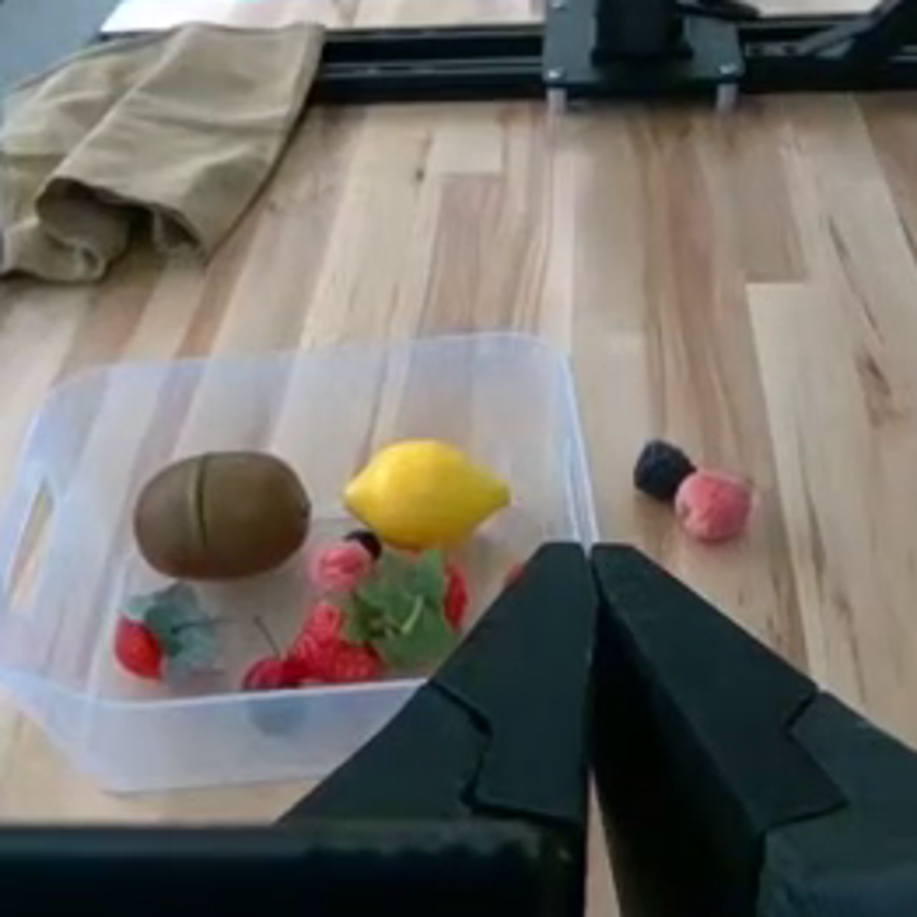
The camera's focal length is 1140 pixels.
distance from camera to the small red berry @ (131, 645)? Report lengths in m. 0.416 m
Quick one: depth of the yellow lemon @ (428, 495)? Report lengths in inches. 16.9 in
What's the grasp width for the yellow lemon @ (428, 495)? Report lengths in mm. 46 mm
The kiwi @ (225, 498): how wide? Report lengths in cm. 6.5 cm
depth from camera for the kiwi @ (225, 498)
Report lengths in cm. 42.8 cm
